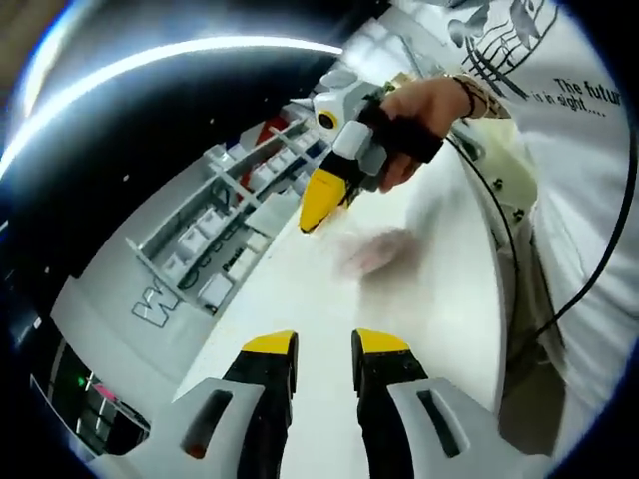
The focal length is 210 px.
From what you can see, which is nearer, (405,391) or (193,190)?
(405,391)

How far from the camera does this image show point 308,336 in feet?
0.75

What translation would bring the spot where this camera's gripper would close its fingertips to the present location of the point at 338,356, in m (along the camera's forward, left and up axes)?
(0.040, -0.016, -0.050)

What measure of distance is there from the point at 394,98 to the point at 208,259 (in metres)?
3.56

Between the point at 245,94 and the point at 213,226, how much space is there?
2.94 metres

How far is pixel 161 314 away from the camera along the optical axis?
2.31 metres

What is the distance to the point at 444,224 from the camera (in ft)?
0.56

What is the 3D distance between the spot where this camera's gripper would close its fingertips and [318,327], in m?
0.11

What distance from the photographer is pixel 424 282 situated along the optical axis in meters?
0.15

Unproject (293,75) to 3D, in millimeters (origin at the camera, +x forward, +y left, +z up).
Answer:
(4142, 785, 4203)

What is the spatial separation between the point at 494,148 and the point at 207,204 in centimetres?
395.6

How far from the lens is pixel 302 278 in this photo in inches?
15.51

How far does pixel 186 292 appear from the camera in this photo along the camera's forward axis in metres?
2.67

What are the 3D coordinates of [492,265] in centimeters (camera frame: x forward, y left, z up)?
(10.2, -10.7, -1.6)

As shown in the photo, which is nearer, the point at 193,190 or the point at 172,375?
the point at 172,375

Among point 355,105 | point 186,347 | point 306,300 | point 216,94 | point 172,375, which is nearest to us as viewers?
point 355,105

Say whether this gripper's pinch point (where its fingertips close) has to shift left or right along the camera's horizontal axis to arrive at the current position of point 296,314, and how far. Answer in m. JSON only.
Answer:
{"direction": "left", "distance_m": 0.039}

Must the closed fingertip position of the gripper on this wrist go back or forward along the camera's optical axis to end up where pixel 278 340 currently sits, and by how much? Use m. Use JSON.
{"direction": "back", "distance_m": 0.032}

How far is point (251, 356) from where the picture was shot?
78 mm

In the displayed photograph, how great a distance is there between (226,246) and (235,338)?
3232mm

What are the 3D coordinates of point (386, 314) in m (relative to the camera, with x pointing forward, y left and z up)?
(0.158, -0.050, -0.059)

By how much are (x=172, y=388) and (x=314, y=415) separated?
3189mm

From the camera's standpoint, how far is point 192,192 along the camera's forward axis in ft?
10.58

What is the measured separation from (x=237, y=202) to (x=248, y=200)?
2.020 feet

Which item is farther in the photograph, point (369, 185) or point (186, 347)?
point (186, 347)

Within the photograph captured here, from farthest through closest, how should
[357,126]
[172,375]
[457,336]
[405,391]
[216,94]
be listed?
1. [216,94]
2. [172,375]
3. [357,126]
4. [457,336]
5. [405,391]

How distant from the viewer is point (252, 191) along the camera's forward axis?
3.57 metres
